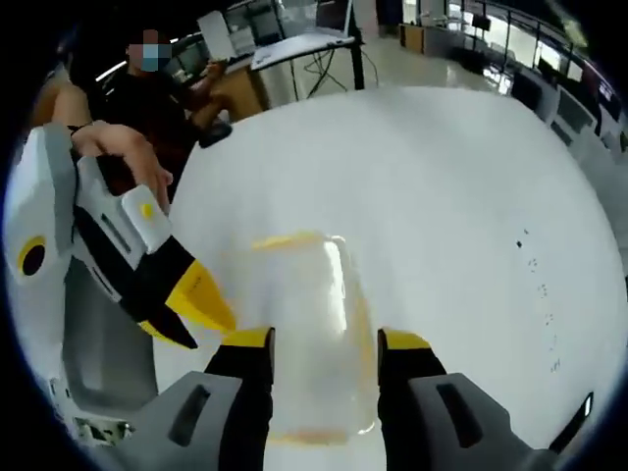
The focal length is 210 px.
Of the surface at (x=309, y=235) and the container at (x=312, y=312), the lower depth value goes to the container at (x=312, y=312).
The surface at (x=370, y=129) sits 35.2 centimeters from the camera.
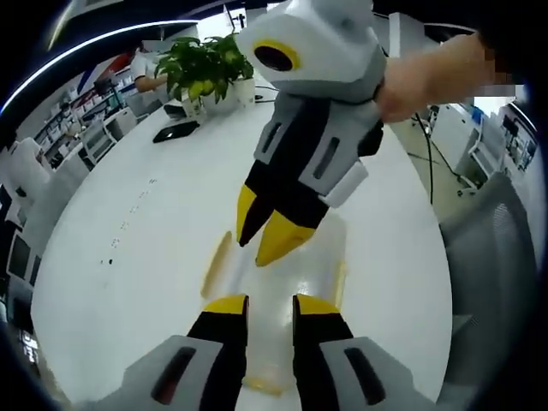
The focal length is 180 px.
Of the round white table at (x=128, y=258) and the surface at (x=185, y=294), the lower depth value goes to the surface at (x=185, y=294).
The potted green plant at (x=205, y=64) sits 37.1 centimeters from the camera.
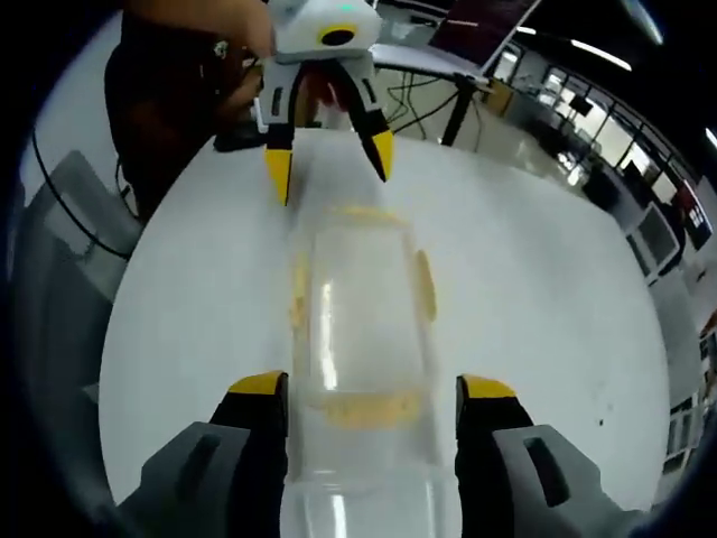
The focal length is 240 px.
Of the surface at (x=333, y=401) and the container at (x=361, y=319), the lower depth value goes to the surface at (x=333, y=401).
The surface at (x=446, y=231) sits 25.7 centimeters from the camera.
